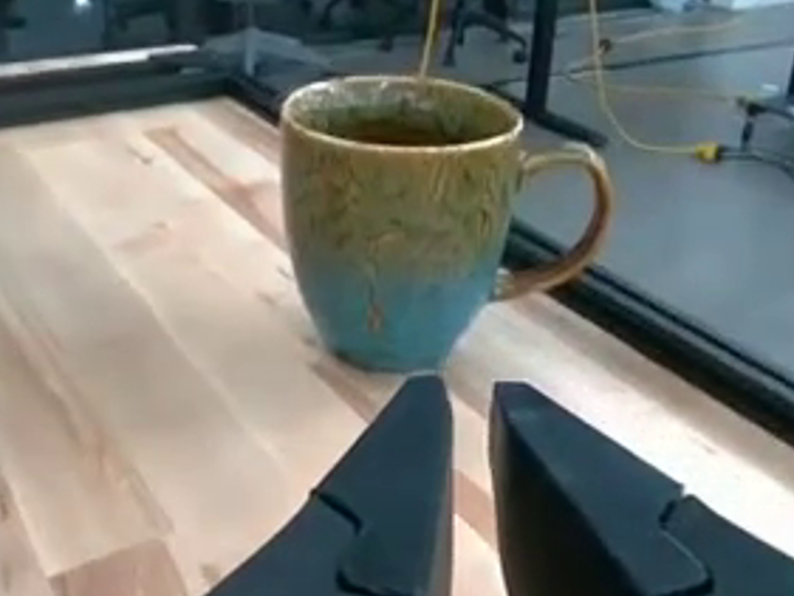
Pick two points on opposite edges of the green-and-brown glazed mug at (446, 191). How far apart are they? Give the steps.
Real span ≈ 12.6 cm
Edges: (446, 83), (446, 357)
Span in pixels = 357 − 83 = 274 px
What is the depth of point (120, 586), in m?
0.296
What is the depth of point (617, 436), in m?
0.380
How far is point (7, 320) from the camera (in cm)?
43.8
